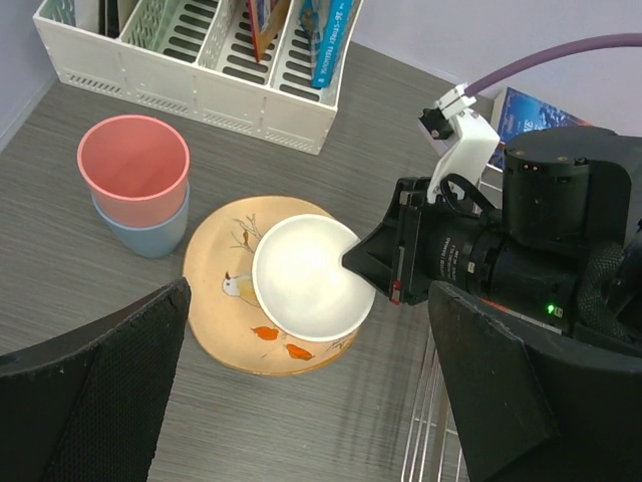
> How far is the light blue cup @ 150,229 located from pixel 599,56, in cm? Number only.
65
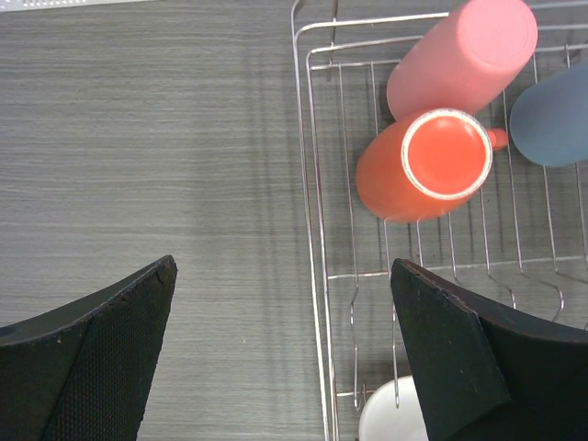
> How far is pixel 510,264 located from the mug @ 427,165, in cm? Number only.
20
